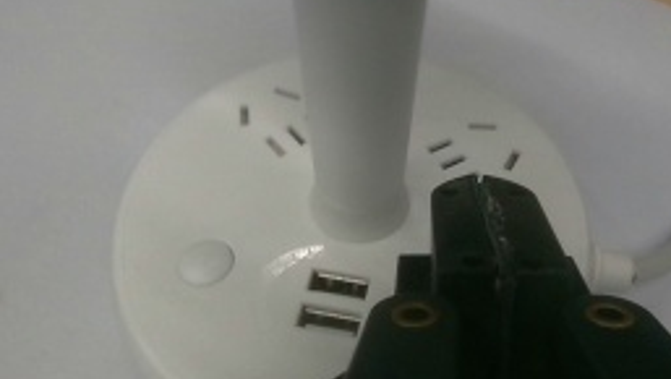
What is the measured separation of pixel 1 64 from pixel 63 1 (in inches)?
1.49

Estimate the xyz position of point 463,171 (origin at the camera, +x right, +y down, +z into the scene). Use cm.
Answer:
(3.4, -0.5, 14.6)

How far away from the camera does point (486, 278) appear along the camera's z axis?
77 mm

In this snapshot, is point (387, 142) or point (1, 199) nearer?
point (387, 142)

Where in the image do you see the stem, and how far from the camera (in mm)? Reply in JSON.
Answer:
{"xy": [358, 50], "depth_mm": 94}

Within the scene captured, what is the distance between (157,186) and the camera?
14.6cm

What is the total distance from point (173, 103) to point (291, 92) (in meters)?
0.059

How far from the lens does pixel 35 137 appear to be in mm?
196

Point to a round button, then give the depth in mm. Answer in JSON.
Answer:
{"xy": [207, 265], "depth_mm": 133}

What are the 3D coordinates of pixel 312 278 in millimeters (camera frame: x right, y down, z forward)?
(-5, 20, 129)

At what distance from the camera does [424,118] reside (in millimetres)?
157

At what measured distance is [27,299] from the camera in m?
0.162

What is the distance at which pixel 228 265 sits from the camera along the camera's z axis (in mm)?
132

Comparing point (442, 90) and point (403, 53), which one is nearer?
point (403, 53)

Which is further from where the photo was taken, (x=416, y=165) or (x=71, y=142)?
(x=71, y=142)

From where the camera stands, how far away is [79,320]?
0.158 meters

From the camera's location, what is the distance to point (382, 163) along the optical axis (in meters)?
0.117

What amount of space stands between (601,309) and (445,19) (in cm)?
18.2
